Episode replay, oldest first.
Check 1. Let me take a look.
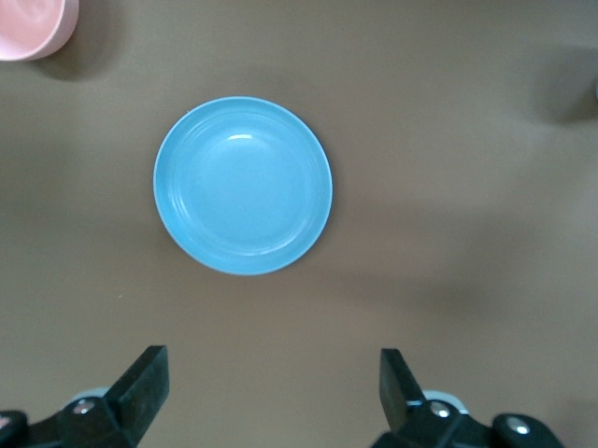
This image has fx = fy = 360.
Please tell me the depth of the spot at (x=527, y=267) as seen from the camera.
43.2 cm
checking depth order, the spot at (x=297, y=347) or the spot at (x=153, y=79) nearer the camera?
The spot at (x=153, y=79)
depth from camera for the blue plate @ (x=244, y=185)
41.8 cm
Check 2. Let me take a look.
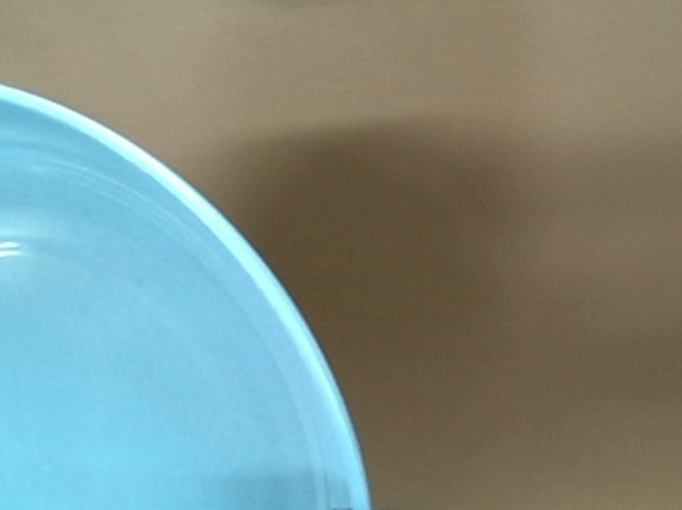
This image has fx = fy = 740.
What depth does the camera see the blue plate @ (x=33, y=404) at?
18.3 cm
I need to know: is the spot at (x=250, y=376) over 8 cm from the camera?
Yes
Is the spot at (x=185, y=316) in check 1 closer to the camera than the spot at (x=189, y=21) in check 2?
No
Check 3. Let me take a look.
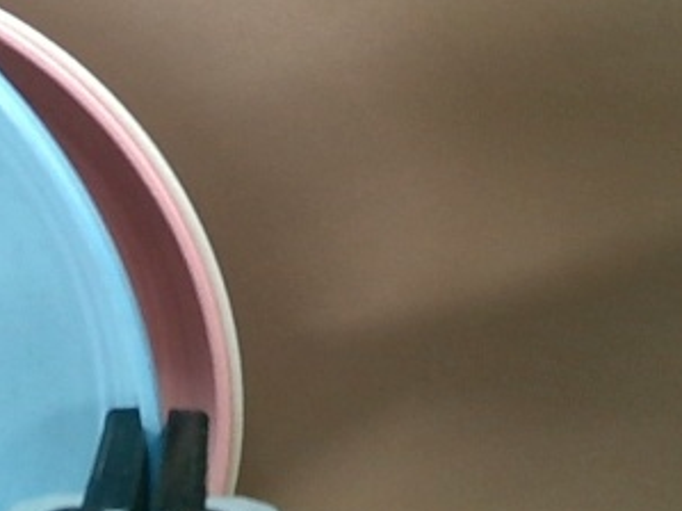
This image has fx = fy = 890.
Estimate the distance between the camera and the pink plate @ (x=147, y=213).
18.6 cm
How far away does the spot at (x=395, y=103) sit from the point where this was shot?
20.7 cm
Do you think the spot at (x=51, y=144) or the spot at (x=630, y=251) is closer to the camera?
The spot at (x=51, y=144)
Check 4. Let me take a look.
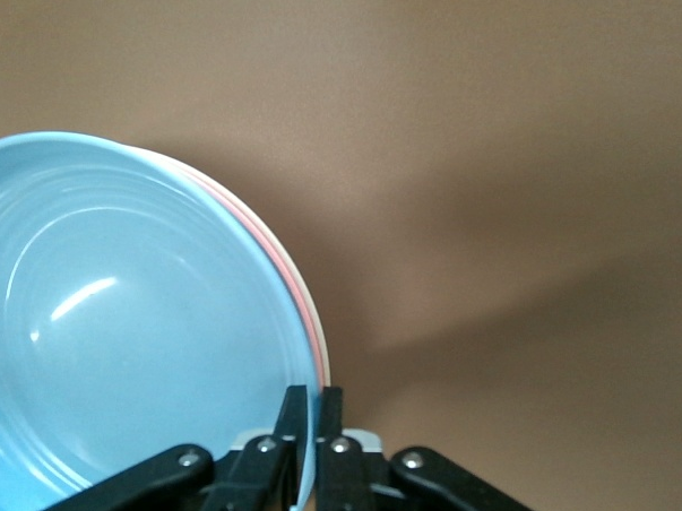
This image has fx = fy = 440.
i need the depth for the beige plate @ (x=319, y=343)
15.9 cm
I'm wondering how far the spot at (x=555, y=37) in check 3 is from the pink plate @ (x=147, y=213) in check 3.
9.9 cm
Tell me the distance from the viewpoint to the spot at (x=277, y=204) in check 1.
42.1 cm
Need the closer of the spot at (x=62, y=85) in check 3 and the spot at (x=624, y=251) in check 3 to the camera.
The spot at (x=62, y=85) in check 3
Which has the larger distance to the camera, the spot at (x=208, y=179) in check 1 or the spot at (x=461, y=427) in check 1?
The spot at (x=208, y=179) in check 1
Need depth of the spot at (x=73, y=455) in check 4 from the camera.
18.7 cm
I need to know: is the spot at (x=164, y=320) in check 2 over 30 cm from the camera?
No
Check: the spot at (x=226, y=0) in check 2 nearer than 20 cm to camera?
No
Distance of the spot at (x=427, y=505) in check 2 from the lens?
35.9 cm
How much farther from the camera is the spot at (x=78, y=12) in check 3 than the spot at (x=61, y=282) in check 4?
2.8 cm
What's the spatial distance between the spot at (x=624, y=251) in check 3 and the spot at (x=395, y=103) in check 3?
6.2 cm
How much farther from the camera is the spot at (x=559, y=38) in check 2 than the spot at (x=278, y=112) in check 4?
10.4 cm
